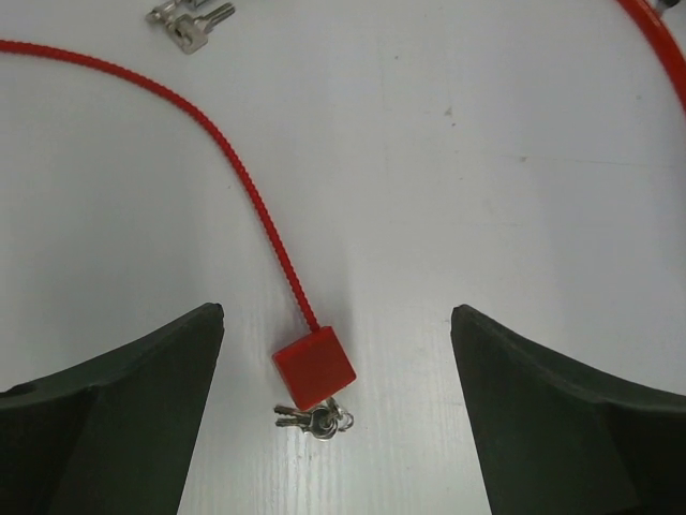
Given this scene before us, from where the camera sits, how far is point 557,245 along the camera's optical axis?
0.281 metres

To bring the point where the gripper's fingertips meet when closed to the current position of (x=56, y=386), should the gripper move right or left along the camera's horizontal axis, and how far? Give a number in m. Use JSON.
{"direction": "left", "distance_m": 0.051}

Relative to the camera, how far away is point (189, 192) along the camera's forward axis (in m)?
0.217

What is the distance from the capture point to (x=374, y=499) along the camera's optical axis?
0.225m

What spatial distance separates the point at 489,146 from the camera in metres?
0.275

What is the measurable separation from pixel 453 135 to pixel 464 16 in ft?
0.292

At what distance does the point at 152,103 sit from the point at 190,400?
16.7 centimetres

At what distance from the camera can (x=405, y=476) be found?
0.231 metres

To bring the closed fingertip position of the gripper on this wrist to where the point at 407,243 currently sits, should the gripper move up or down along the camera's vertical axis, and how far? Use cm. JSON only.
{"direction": "up", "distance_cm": 3.1}

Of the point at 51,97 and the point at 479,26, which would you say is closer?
the point at 51,97

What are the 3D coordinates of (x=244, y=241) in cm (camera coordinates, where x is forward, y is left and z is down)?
(22.2, 5.4, -1.1)

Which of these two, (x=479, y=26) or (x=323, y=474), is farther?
(x=479, y=26)

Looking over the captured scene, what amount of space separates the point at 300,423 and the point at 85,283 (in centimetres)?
12.7

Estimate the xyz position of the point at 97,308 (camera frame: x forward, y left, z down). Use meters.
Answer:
(0.198, 0.119, 0.022)

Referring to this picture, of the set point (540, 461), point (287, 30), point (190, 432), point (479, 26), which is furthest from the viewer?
point (479, 26)

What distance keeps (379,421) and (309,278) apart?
8.8 cm

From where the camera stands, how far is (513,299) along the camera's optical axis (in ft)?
0.870

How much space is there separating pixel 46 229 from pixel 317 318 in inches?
5.47

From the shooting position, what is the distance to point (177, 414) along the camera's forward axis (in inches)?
4.33

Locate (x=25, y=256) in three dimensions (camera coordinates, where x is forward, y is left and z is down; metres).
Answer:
(0.192, 0.150, -0.003)

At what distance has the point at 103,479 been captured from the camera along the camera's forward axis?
7.7cm

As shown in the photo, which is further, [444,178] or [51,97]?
[444,178]

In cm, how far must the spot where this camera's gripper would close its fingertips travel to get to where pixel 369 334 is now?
9.0

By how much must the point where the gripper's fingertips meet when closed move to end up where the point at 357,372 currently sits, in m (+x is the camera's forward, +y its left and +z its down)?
(0.081, -0.010, 0.042)

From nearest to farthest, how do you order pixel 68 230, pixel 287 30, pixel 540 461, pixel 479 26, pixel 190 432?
pixel 540 461, pixel 190 432, pixel 68 230, pixel 287 30, pixel 479 26

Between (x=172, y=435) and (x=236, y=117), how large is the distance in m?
0.175

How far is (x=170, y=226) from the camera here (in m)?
0.212
